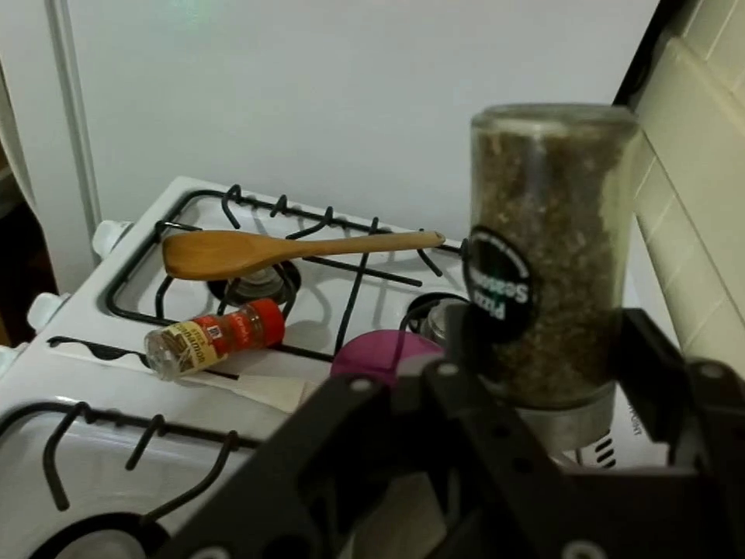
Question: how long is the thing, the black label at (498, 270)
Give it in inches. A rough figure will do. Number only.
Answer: 1

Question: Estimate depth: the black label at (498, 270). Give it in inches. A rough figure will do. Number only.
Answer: 6

